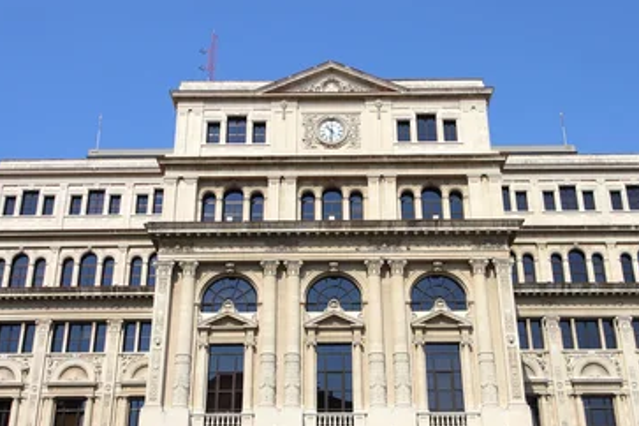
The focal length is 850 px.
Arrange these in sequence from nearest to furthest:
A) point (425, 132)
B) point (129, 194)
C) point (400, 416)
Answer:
1. point (400, 416)
2. point (425, 132)
3. point (129, 194)

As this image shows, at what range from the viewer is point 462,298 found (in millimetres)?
46148

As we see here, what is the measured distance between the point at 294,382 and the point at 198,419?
5.26 meters

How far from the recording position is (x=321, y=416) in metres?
42.8

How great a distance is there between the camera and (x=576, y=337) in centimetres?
5497

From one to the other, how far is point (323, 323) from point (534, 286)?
671 inches

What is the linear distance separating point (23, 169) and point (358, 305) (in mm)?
28261

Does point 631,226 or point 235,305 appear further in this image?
point 631,226

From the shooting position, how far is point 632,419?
52.4m

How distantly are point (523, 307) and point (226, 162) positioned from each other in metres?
21.8

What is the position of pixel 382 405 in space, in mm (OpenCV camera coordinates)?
(3232, 9840, 43001)

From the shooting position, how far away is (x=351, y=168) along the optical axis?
4907cm

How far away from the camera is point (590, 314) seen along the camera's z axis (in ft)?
181

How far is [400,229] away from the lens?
46.6 meters

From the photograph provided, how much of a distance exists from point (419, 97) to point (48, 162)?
90.4 feet

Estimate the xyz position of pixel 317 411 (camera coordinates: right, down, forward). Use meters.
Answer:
(-0.09, 10.19, 43.34)

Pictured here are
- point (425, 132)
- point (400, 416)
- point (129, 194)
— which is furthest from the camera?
point (129, 194)

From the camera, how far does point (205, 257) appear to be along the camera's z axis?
4668 centimetres

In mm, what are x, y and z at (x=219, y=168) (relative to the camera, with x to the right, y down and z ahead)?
(-5821, -2598, 49172)

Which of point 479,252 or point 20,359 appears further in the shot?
point 20,359

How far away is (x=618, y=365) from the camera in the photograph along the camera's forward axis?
54053mm

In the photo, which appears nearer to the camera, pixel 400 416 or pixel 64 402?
pixel 400 416

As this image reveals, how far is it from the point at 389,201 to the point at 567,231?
16.1m
